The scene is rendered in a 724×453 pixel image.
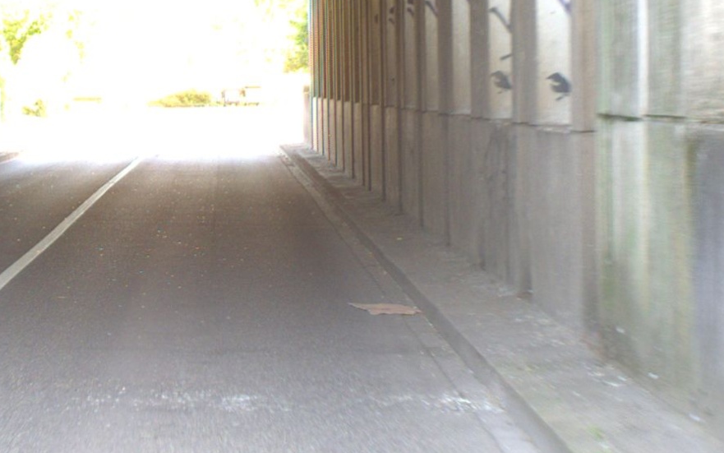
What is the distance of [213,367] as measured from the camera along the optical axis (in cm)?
1512

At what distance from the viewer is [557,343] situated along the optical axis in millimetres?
15072

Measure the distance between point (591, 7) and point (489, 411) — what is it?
437 cm

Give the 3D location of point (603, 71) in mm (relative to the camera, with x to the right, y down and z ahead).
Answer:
(1266, -813, 14865)

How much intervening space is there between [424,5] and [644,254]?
1701cm

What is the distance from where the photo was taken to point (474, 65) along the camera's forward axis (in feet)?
78.3

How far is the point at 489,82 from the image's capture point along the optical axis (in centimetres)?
2320

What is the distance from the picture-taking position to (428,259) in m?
22.2

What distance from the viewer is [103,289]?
20367mm

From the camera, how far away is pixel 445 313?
18.4 metres

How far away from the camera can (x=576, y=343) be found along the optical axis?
1504cm

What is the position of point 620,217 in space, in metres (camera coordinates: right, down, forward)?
(1.35, -0.05, 14.83)

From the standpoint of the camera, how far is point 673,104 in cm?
1243

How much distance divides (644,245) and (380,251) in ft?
38.2

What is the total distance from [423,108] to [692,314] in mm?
18635

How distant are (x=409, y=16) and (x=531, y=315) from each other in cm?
1591

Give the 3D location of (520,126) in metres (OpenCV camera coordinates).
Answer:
(1.09, -0.68, 19.43)
